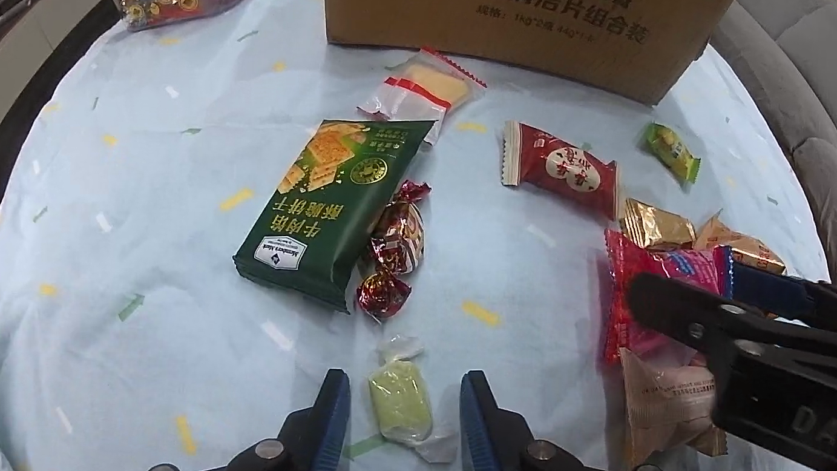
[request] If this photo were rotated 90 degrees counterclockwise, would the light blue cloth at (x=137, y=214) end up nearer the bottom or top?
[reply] bottom
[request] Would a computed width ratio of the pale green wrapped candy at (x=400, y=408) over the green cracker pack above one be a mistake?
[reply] yes
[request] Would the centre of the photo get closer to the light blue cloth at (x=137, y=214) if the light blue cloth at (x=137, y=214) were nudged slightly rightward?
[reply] yes
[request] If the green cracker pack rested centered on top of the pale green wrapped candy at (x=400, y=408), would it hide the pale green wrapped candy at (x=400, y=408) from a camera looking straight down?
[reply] yes
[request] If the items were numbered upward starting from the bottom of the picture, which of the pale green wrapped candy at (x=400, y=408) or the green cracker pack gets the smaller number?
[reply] the pale green wrapped candy
